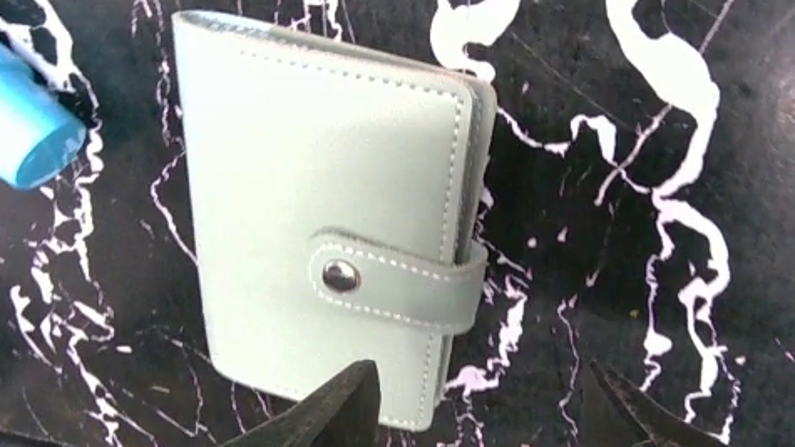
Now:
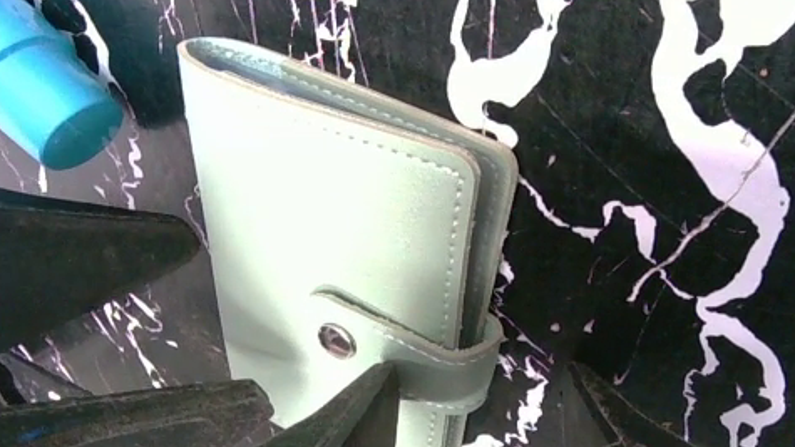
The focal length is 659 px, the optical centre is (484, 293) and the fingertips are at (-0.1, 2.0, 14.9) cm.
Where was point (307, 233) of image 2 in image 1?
[308, 176]
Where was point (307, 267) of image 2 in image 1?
[307, 210]
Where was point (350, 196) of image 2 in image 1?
[355, 132]
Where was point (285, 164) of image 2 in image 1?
[289, 111]
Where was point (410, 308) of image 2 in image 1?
[411, 233]
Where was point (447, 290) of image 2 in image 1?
[446, 210]
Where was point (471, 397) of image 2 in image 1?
[465, 315]
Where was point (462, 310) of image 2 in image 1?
[458, 228]
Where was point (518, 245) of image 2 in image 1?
[495, 171]
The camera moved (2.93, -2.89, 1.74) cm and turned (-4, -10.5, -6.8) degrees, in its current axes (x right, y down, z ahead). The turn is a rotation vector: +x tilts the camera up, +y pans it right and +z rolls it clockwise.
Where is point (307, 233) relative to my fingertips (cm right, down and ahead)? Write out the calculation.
In image 1: (308, 176)
Lens distortion: small
With the camera's turn undone = (308, 176) rotated by (4, 10.5, 6.8) degrees = (448, 119)
Parallax in x = 448 − 307 = 141 px
Pixels from centre = 448 − 484 = -36 px
Depth = (focal length × move right − pixels from centre × move ahead) ÷ parallax = (659 × 2.93 − (-36) × 1.74) ÷ 141 = (1930.87 − (-62.64)) ÷ 141 = 1993.51 ÷ 141 = 14.1 cm
Right of the camera = (x − centre x) × depth ÷ focal length = (307 − 484) × 14.1 ÷ 659 = -3.8 cm
Down from the camera = (y − centre y) × depth ÷ focal length = (233 − 293) × 14.1 ÷ 659 = -1.3 cm
Offset = (right, down, depth) − fingertips = (-3.8, -1.3, 14.1) − (-0.1, 2.0, 14.9) = (-3.7, -3.3, -0.8) cm
Between the fingers? no
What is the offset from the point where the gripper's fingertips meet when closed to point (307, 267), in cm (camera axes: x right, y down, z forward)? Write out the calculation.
In image 1: (307, 210)
Lens distortion: small
With the camera's turn undone = (307, 210) rotated by (4, 10.5, 6.8) degrees = (444, 153)
Parallax in x = 444 − 307 = 137 px
Pixels from centre = 444 − 484 = -40 px
Depth = (focal length × move right − pixels from centre × move ahead) ÷ parallax = (659 × 2.93 − (-40) × 1.74) ÷ 137 = (1930.87 − (-69.6)) ÷ 137 = 2000.47 ÷ 137 = 14.6 cm
Right of the camera = (x − centre x) × depth ÷ focal length = (307 − 484) × 14.6 ÷ 659 = -3.9 cm
Down from the camera = (y − centre y) × depth ÷ focal length = (267 − 293) × 14.6 ÷ 659 = -0.6 cm
Offset = (right, down, depth) − fingertips = (-3.9, -0.6, 14.6) − (-0.1, 2.0, 14.9) = (-3.8, -2.6, -0.3) cm
Between the fingers? no
